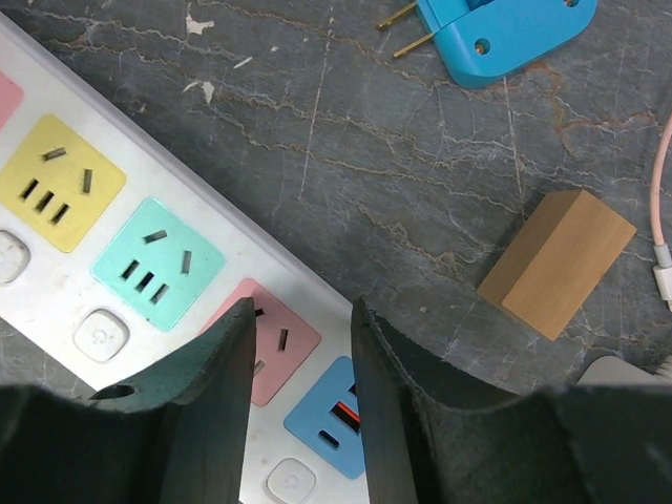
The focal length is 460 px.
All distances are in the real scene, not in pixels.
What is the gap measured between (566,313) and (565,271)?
1.5 cm

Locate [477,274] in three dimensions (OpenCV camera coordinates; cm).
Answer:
(5.7, 0.9, 18.9)

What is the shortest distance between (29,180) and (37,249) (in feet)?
0.075

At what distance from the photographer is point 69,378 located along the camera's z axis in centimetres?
17.9

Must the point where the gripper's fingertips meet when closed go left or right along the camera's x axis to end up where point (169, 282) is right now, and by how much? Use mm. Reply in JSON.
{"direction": "left", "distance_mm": 45}

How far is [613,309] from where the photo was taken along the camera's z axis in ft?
0.638

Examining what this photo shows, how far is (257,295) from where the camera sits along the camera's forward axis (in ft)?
0.497

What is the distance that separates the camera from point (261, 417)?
0.156 metres

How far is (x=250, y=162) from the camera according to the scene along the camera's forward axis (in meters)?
0.178

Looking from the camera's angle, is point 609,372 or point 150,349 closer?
point 150,349

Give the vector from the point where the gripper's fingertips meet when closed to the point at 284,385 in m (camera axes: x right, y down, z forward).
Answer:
(-0.007, 0.029, 0.006)

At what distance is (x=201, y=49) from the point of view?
0.172 m

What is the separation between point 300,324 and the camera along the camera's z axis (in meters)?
0.153

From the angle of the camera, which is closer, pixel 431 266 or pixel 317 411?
pixel 317 411

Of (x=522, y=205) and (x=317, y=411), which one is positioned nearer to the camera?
(x=317, y=411)

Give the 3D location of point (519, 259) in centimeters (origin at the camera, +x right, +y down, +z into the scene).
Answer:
(6.8, 0.3, 17.3)

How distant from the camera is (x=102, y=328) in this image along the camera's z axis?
14.8 cm

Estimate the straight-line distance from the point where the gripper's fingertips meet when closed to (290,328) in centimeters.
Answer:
1.1

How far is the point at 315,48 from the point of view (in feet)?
0.577

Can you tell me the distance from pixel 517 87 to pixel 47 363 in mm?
220

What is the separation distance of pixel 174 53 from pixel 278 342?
0.118 metres

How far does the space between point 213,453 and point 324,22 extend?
0.158 meters

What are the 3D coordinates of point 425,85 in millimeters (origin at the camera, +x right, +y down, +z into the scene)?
(35, -65, 181)

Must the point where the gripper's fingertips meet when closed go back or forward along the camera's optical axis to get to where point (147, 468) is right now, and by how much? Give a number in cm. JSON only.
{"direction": "back", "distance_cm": 9.5}
